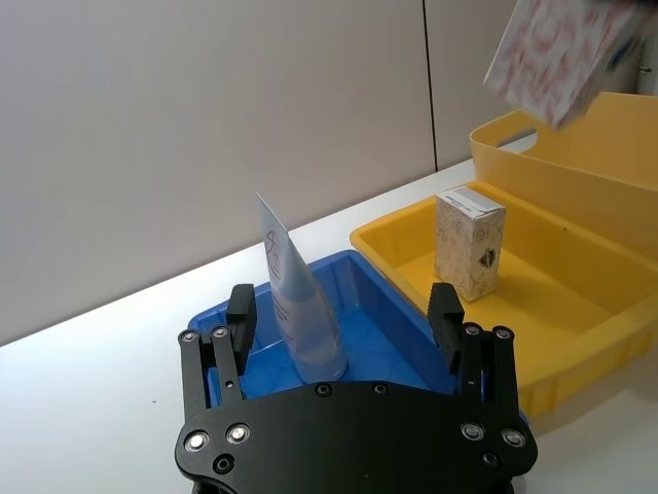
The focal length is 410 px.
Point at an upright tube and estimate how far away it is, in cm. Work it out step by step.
Position in the image: (296, 296)
Opposite edges: (273, 297), (314, 279)
Size in pixels = √((314 − 273)² + (297 − 279)²) = 45 px
True size ≈ 3.2 cm
Depth = focal length × true size / size in pixels = 410 × 3.2 / 45 = 29.2 cm
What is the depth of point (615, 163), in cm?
48.0
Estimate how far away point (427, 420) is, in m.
0.112
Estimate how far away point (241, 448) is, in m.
0.106
